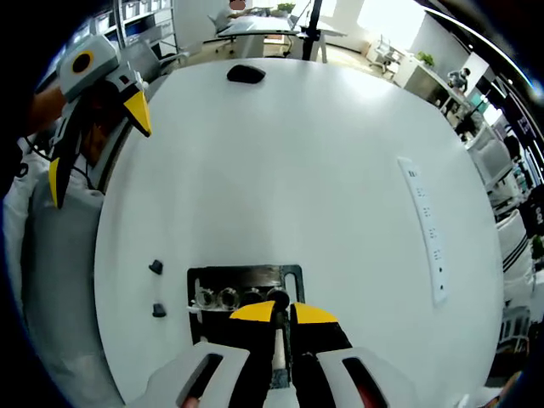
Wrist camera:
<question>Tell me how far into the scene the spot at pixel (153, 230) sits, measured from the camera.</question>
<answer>0.207 m</answer>
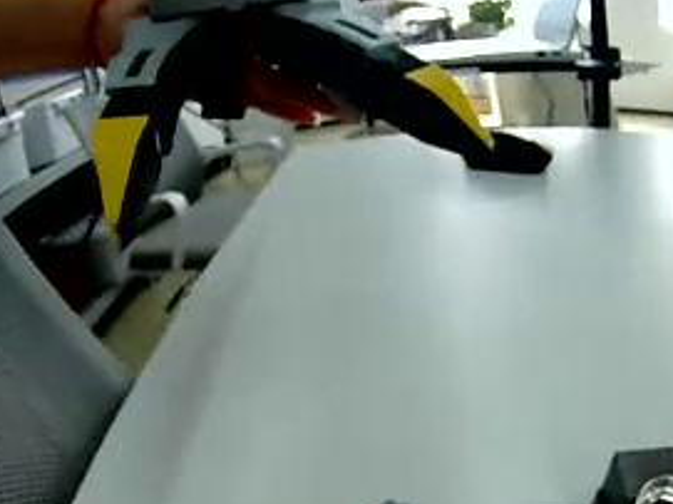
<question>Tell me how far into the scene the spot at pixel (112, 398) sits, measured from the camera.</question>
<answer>0.284 m</answer>
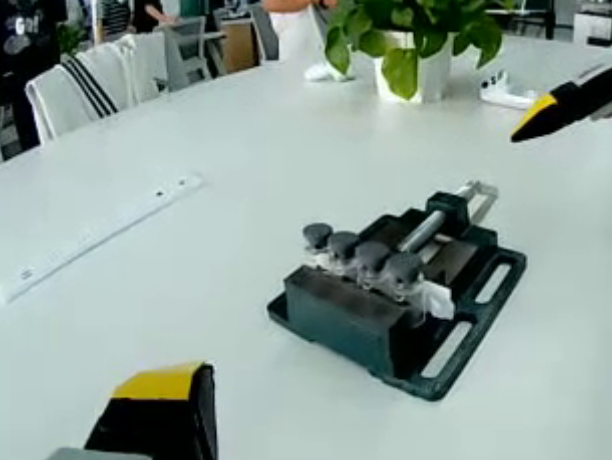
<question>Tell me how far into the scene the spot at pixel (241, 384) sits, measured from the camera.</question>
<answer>0.253 m</answer>
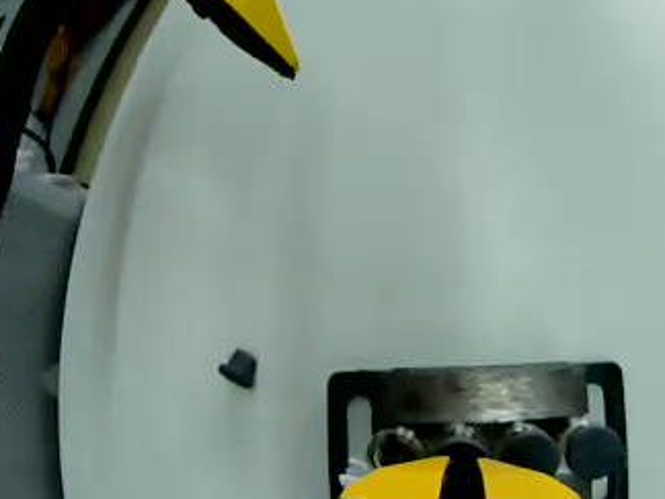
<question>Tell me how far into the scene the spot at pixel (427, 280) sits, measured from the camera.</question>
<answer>0.209 m</answer>
